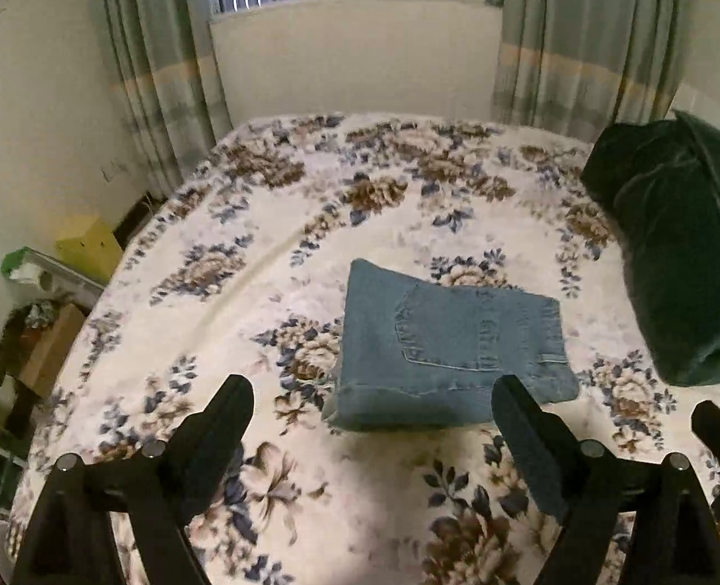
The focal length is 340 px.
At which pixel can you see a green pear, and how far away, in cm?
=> No green pear in view.
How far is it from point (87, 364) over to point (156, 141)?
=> 131.5 cm.
